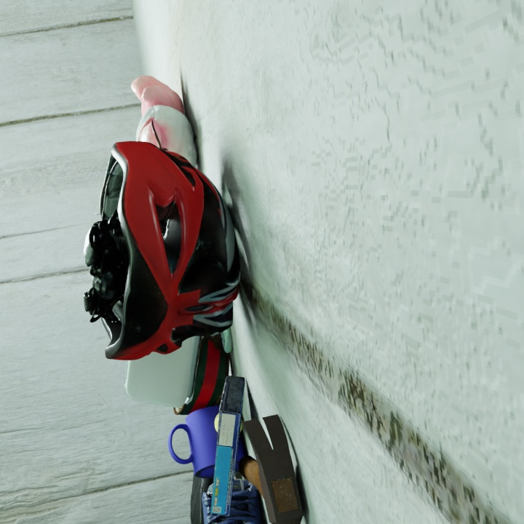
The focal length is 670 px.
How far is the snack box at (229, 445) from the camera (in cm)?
81.3
